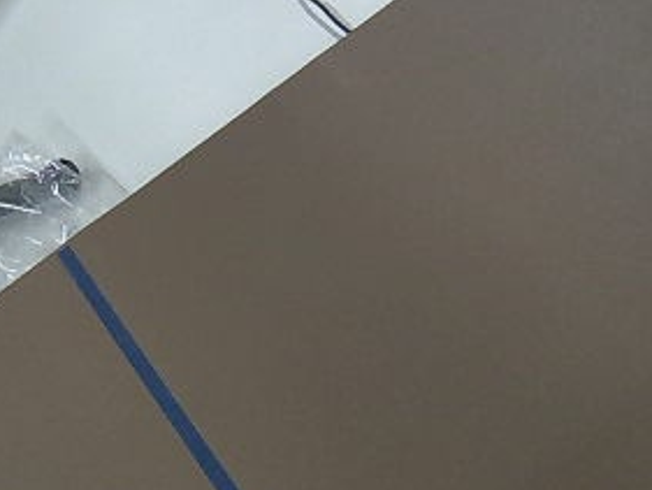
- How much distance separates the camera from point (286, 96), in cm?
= 71.9
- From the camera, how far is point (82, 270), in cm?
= 68.7
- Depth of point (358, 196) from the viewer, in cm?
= 66.2
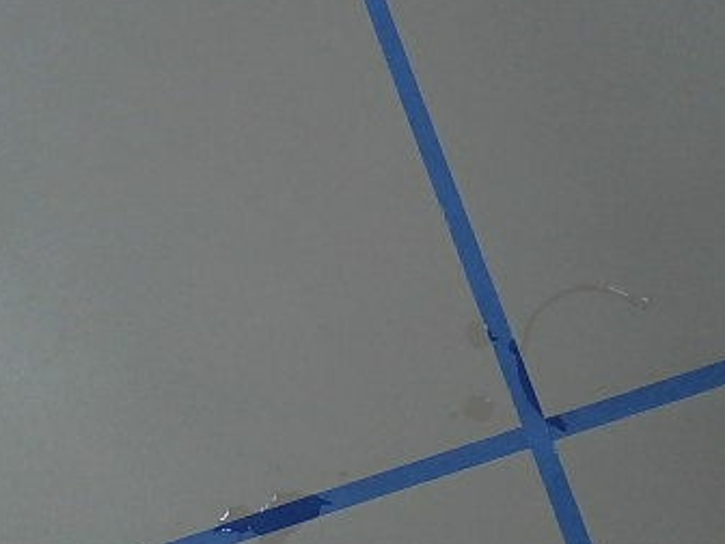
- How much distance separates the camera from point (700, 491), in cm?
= 42.7
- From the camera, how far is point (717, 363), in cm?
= 43.9
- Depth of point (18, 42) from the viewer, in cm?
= 54.0
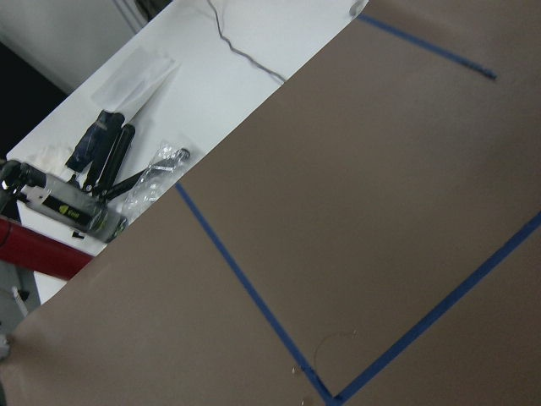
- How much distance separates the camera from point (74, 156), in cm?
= 84.5
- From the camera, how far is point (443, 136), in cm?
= 45.9
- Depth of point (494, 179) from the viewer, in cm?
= 41.1
